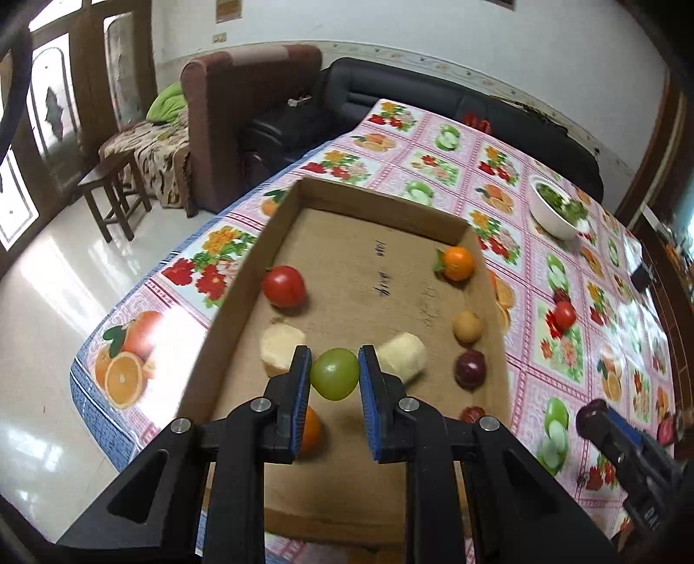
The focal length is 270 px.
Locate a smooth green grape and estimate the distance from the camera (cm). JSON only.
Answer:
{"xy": [334, 380], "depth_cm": 11.0}

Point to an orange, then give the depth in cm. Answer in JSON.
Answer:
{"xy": [458, 263], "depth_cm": 23.9}

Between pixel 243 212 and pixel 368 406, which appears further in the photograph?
pixel 243 212

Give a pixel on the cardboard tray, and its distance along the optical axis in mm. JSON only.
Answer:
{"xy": [278, 226], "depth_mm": 247}

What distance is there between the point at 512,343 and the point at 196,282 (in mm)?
311

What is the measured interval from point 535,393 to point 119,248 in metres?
1.902

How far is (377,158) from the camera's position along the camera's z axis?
0.406m

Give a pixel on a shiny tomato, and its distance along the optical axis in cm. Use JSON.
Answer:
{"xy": [284, 286], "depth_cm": 19.5}

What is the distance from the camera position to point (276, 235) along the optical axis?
0.247 m

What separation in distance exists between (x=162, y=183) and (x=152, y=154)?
0.215 meters

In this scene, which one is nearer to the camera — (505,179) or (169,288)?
(169,288)

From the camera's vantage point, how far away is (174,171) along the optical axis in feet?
4.084

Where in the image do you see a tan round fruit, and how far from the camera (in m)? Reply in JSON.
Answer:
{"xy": [467, 326], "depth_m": 0.202}

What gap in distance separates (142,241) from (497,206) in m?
1.726

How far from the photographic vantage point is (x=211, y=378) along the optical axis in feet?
0.509

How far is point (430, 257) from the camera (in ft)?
0.902

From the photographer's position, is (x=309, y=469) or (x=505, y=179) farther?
(x=505, y=179)

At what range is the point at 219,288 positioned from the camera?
0.724ft

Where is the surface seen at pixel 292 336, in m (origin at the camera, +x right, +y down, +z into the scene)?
(-0.026, 0.033, 0.170)

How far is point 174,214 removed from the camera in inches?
57.72

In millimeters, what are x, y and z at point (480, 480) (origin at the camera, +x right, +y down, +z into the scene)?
(38, 51, 48)

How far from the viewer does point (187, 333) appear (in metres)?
0.190
